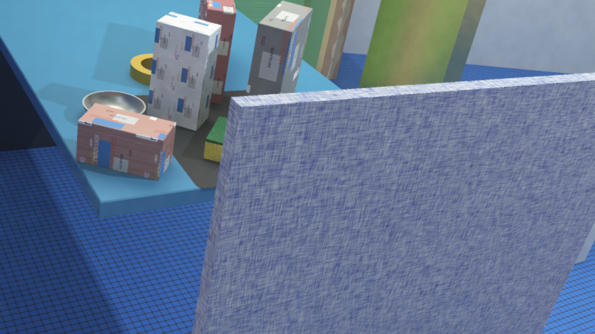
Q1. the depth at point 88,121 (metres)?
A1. around 1.08 meters

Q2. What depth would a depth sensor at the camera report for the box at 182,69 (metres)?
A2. around 1.23 meters

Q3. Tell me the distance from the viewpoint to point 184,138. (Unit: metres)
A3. around 1.24 meters

